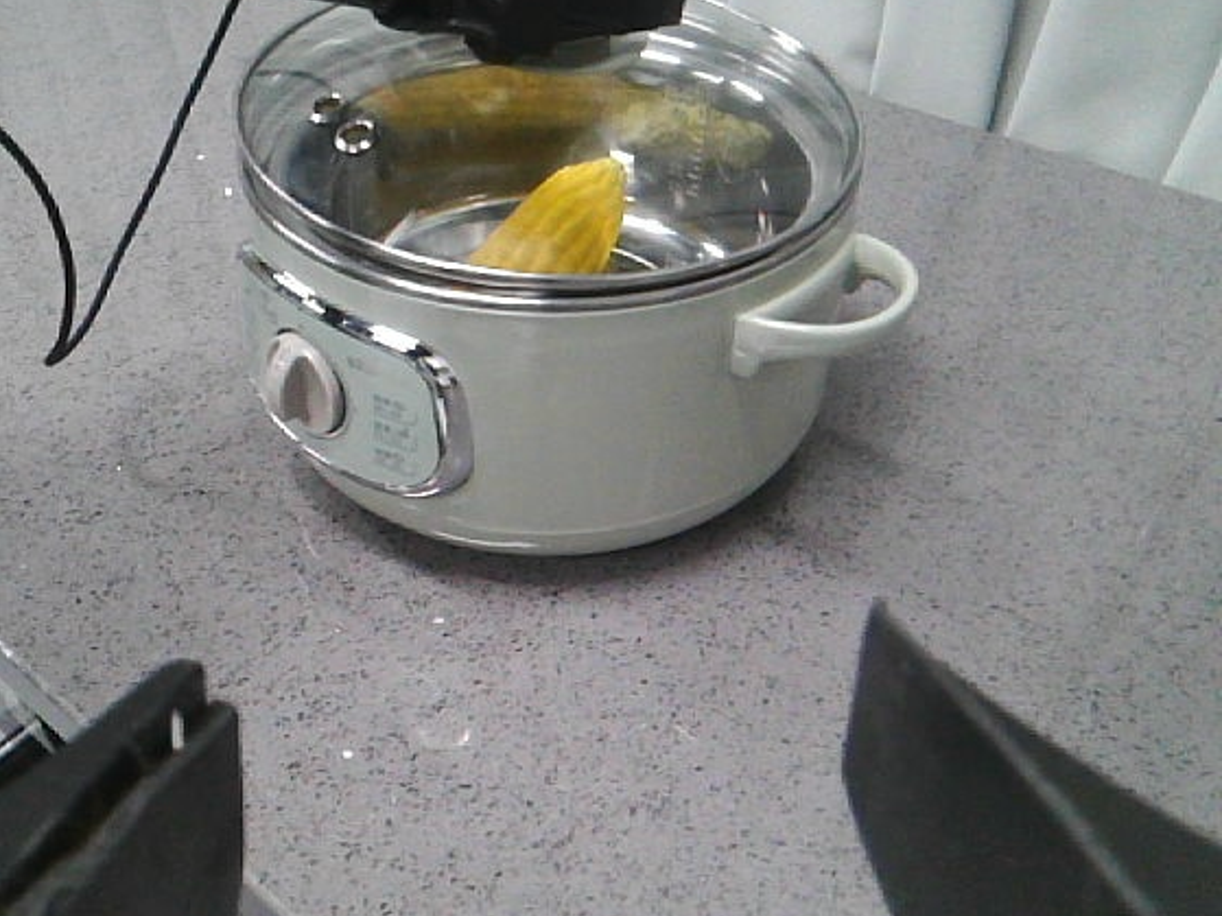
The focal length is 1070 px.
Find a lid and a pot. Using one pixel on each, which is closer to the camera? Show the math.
Lid: at (724, 99), depth ≈ 46.2 cm
Pot: at (549, 412), depth ≈ 35.7 cm
Compare the depths: 35.7 < 46.2
Answer: pot
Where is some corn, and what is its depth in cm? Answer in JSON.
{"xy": [562, 230], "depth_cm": 44.7}
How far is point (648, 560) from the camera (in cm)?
43.4
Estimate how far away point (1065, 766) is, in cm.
8.6
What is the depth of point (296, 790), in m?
0.360
